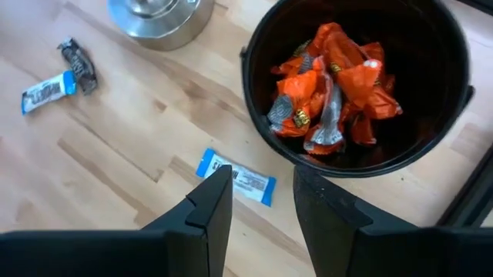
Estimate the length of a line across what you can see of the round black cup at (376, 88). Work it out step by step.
Real size: about 14.8 cm
Edges: (243, 88), (471, 88)
Size in pixels = 471 - 243 = 228 px
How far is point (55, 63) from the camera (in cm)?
35.2
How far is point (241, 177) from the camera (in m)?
0.281
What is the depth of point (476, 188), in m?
0.240
